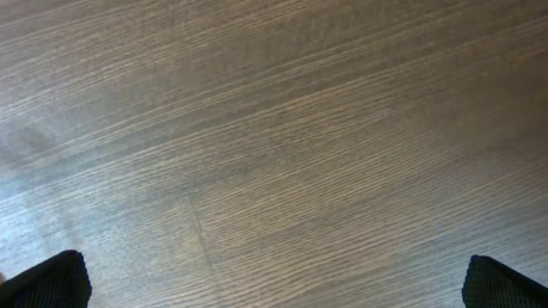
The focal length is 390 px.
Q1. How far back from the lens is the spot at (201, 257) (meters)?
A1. That's 0.301 meters.

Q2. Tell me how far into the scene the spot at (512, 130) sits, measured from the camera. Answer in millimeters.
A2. 297 millimeters from the camera.

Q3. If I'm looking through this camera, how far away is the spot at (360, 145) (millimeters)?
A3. 298 millimeters from the camera.

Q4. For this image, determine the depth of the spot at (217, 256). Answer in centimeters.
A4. 30.1 centimeters from the camera.

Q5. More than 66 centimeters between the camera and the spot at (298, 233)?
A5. No

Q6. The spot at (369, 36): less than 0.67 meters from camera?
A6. Yes

